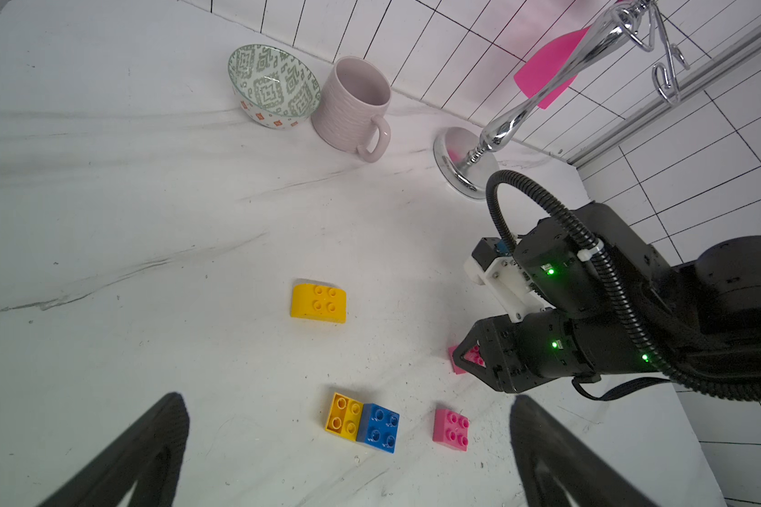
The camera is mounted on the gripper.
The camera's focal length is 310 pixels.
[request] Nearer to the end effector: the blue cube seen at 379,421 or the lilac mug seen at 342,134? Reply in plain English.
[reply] Weighing the lilac mug seen at 342,134 against the blue cube seen at 379,421, the one closer to the hand is the blue cube.
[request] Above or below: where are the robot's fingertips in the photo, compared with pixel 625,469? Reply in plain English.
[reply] The robot's fingertips appear above pixel 625,469 in the photo.
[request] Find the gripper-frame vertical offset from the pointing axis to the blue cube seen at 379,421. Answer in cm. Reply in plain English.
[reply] The up/down offset of the blue cube seen at 379,421 from the tool axis, in gripper coordinates, is 18.2 cm down.
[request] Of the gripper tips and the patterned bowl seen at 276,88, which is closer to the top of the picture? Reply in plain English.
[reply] The patterned bowl seen at 276,88 is nearer the top of the picture than the gripper tips.
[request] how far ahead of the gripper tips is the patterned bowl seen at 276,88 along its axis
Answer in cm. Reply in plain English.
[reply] Moving straight along its axis, the tool tip reaches the level of the patterned bowl seen at 276,88 after 40.0 cm.
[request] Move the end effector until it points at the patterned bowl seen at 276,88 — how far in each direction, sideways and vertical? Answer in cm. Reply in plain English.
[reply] For the TCP to aim directly at the patterned bowl seen at 276,88, the required in-plane correction is 10.1 cm left and 6.8 cm up.
